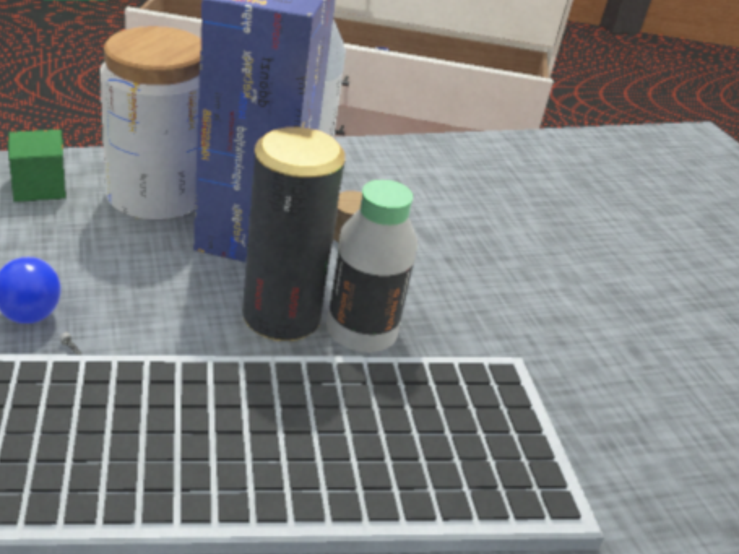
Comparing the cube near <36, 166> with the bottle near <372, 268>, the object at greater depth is the cube.
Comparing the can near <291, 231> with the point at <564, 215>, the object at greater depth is the point at <564, 215>.
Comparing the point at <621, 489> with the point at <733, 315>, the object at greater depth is the point at <733, 315>.
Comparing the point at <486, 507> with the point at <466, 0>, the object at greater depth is the point at <466, 0>.
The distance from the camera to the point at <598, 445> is 20.7 in.
